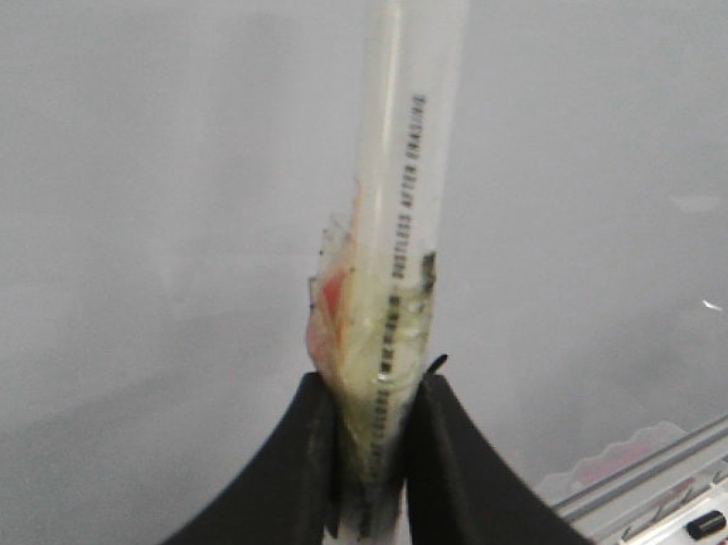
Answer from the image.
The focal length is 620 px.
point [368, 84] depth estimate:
0.09 m
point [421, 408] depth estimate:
0.10 m
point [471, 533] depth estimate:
0.07 m
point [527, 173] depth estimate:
0.25 m
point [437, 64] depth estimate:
0.08 m
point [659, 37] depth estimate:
0.26 m
